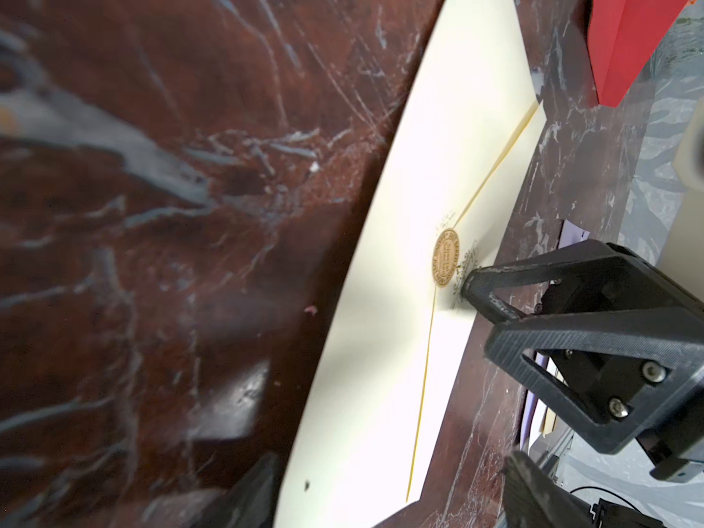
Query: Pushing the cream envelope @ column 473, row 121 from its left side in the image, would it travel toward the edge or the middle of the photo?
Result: The edge
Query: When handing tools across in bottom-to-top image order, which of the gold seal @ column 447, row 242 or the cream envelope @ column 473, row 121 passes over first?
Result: The gold seal
